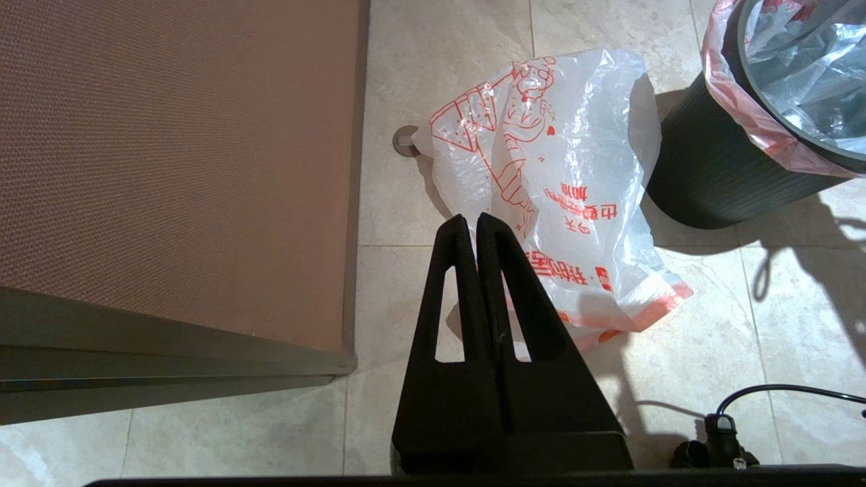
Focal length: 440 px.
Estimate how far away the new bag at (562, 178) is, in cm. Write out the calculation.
Real size ~ 40.6 cm
Opposite edges: (499, 72), (650, 325)
Size in the image = sqrt((650 - 499)**2 + (325 - 72)**2) = 295 px
Depth = focal length * real size / size in the image = 440 * 40.6 / 295 = 60.6 cm
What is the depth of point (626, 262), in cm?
62.7
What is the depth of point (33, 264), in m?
0.158
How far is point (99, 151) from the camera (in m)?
0.189
